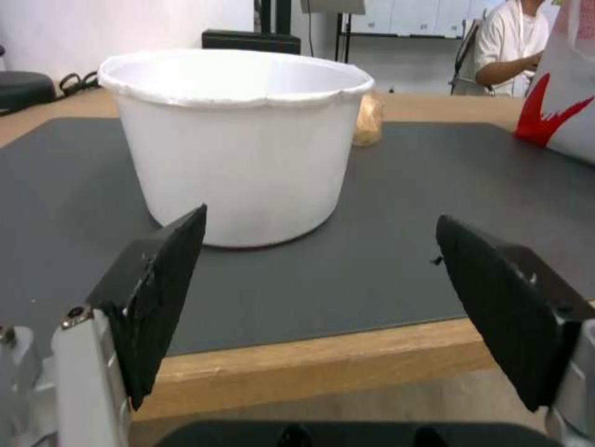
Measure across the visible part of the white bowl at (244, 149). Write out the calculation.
Real size ~ 17.4 cm
Opposite edges: (128, 141), (347, 157)
Apparent size = sqrt((347 - 128)**2 + (157 - 141)**2) = 220 px
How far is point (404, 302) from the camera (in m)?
0.209
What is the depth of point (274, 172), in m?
0.220
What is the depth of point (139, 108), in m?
0.197
